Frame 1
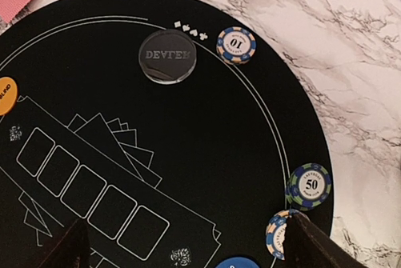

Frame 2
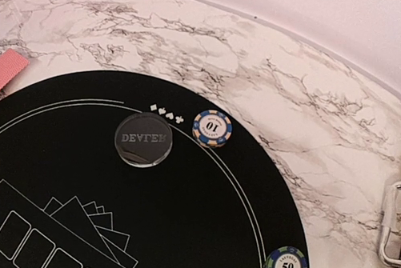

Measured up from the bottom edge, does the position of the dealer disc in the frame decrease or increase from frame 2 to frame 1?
Increase
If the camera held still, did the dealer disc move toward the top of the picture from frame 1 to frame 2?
No
